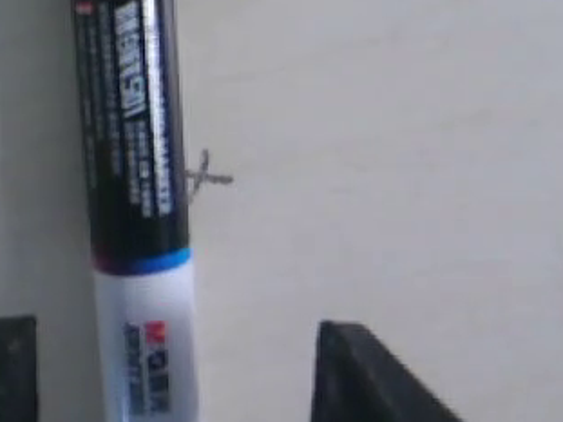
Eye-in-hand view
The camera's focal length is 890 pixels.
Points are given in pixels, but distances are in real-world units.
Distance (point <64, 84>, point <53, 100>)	0.3 cm
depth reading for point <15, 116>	12.8 cm
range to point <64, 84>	12.8 cm
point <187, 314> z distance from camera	12.9 cm
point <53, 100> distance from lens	12.9 cm
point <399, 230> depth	14.2 cm
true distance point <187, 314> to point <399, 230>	3.6 cm
